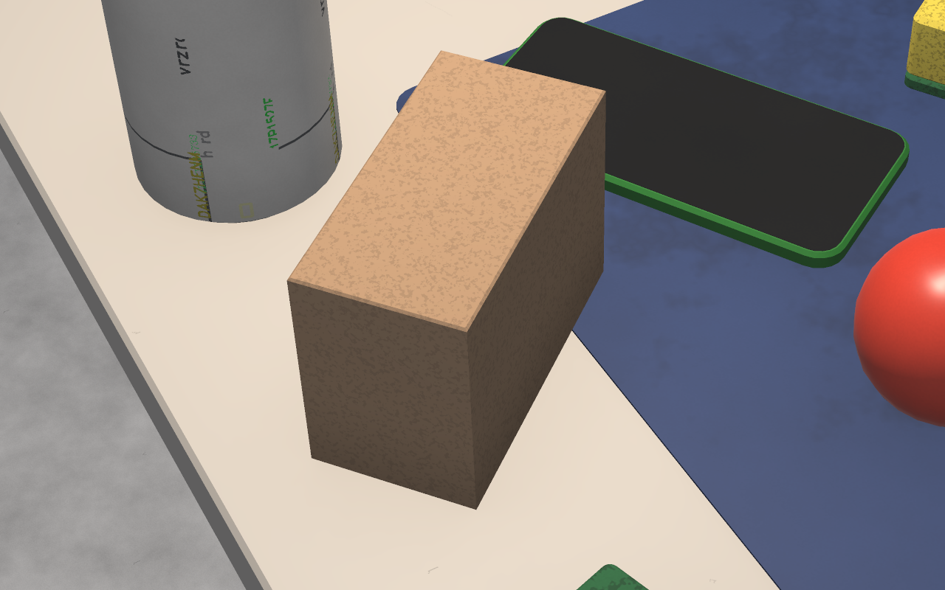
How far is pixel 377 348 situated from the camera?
653mm

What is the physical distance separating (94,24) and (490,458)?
0.294 m

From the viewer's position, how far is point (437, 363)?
647mm

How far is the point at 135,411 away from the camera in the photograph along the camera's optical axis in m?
1.844

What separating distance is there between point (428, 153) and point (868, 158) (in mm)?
191

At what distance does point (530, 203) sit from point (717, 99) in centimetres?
17.2

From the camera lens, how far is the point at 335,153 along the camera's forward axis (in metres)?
0.797

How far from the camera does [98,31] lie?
0.872 m

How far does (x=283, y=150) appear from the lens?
76.6cm

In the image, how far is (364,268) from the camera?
650mm

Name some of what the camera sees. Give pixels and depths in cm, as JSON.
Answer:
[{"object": "phone", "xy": [724, 144], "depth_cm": 79.8}]

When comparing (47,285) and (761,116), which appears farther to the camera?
(47,285)

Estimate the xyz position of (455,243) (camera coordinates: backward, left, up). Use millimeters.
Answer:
(-656, 5, 16)

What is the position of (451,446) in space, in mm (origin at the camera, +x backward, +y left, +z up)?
(-673, 7, -48)

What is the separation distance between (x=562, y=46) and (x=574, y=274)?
145mm

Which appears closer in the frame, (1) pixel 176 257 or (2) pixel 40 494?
(1) pixel 176 257

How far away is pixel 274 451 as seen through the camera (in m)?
0.713

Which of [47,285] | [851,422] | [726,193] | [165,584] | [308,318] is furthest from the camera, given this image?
[47,285]
